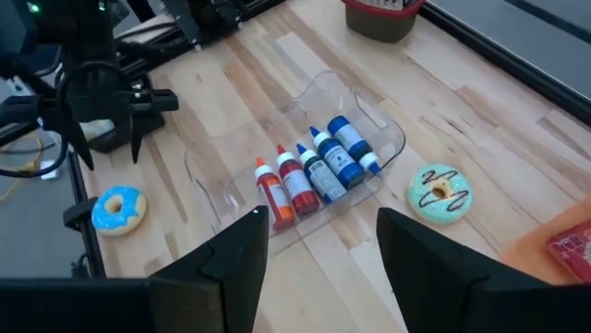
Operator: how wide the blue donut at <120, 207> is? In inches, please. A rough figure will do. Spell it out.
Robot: three inches
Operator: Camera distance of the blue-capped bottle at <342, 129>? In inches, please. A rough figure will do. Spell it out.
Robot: eighteen inches
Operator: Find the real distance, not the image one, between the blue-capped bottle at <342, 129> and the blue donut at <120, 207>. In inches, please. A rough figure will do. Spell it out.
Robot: fifteen inches
